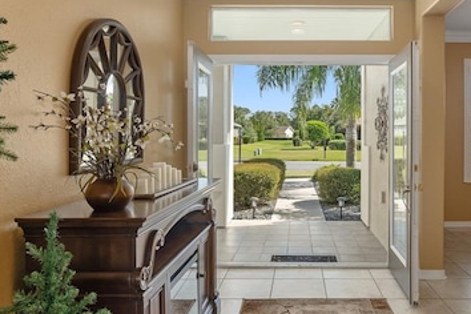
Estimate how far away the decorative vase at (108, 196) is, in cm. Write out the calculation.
Opposite edges: (83, 196), (133, 196)
True span: about 21.5 cm
Apparent span = 133 - 83 = 50 px
Focal length: about 440 px
Distance = focal length * true span / apparent span = 440 * 21.5 / 50 = 189.2 cm
